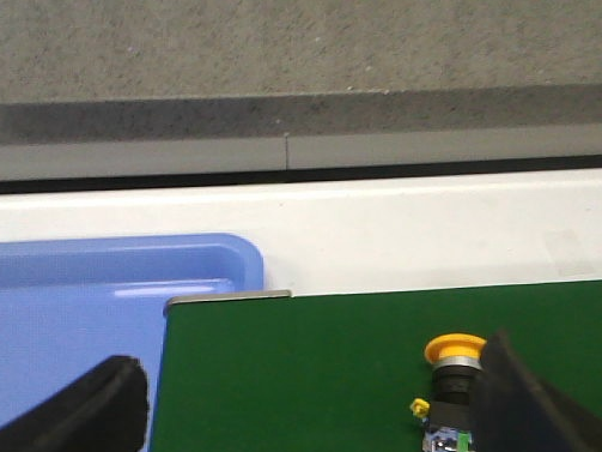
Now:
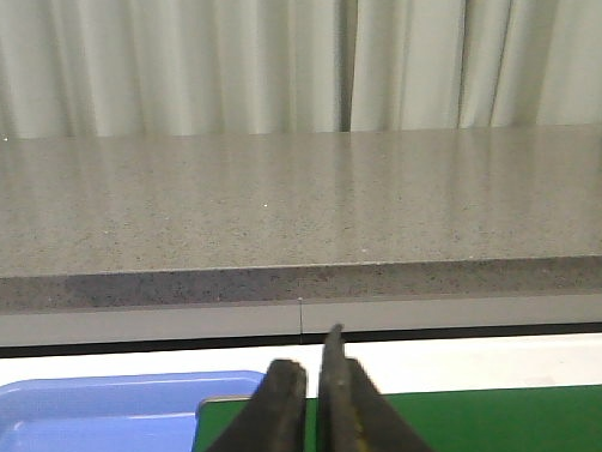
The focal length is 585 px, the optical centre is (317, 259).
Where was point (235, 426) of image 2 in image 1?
on the gripper
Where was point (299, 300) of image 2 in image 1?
[285, 136]
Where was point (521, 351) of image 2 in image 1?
[544, 194]
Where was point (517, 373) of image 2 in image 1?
[538, 225]
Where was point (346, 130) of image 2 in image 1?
out of view
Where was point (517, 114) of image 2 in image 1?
out of view
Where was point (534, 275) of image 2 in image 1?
[578, 104]
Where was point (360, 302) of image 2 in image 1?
[360, 137]
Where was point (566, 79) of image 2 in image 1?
out of view
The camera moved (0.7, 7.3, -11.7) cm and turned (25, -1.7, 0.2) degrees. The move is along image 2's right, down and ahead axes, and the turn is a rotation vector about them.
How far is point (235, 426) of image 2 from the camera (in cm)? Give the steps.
Match in image 1: it moves with the camera, so can't triangulate
Depth ~ 8.8 cm
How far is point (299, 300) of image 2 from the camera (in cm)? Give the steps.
Match in image 1: (285, 136)
Lens distortion: small
With the camera's turn undone = (285, 136) rotated by (-25, 1.7, -0.2) degrees = (303, 396)
Parallax in y = 396 - 300 = 96 px
Pixels from centre = 396 - 259 = 137 px
Depth = (focal length * move down - pixels from centre * move ahead) / parallax = (585 * 7.3 - 137 * (-11.7)) / 96 = (4270.5 - (-1602.9)) / 96 = 5873.4 / 96 = 61.2 cm
